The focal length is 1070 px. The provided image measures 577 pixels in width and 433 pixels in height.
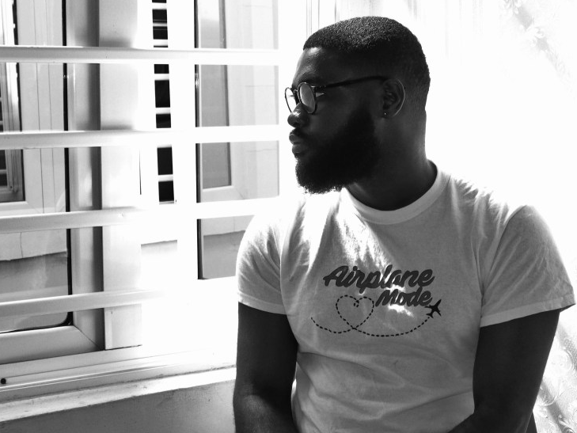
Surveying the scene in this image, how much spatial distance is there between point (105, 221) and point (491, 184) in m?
0.80

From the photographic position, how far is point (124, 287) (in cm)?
235

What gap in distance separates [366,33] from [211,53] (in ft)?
1.68

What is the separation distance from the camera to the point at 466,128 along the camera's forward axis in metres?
2.25

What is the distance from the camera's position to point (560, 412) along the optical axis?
80.7 inches

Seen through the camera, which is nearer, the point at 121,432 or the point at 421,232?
the point at 421,232

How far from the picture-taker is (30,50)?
83.2 inches

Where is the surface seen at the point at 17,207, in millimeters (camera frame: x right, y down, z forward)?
(-544, -21, 2261)

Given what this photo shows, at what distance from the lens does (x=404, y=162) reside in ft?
6.11

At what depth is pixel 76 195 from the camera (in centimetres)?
230

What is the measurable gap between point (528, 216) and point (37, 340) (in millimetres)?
1076

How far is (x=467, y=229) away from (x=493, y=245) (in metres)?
0.06

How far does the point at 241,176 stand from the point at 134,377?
0.53 m

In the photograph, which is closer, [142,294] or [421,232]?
[421,232]

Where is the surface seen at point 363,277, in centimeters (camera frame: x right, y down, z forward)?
(13, 11, 185)

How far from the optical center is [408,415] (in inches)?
70.2

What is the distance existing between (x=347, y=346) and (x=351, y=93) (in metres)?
0.44

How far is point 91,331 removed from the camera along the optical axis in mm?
2351

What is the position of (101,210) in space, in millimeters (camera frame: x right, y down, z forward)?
(-372, -12, 2226)

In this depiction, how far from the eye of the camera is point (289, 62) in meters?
2.43

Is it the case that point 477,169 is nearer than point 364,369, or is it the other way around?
point 364,369
